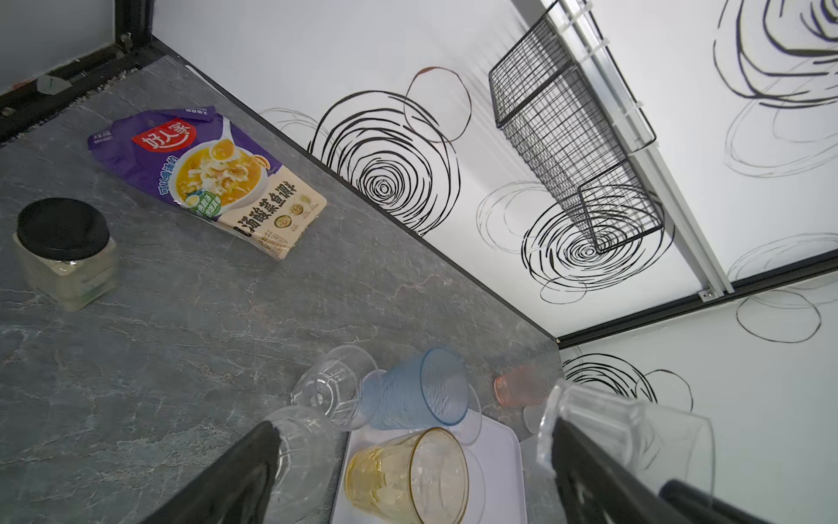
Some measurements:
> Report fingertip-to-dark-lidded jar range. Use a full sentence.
The distance separating the dark-lidded jar from the fingertips is 29.3 centimeters.
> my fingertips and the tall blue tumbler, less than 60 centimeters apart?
yep
